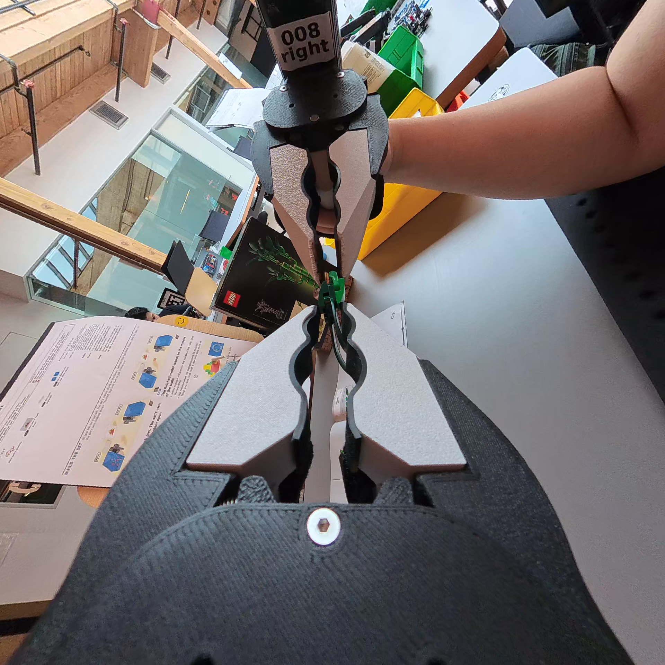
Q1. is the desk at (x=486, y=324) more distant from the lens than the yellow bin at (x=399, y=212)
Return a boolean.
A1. false

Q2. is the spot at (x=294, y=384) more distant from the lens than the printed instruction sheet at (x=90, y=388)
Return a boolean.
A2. false

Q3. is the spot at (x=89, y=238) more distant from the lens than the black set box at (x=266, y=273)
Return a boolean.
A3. true

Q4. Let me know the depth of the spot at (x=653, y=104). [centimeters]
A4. 21.7 centimeters or so.

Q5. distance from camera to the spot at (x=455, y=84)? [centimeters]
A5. The camera is 61.0 centimeters from the spot at (x=455, y=84).

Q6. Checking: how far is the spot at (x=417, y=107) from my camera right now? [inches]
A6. Roughly 22.3 inches from the viewpoint.

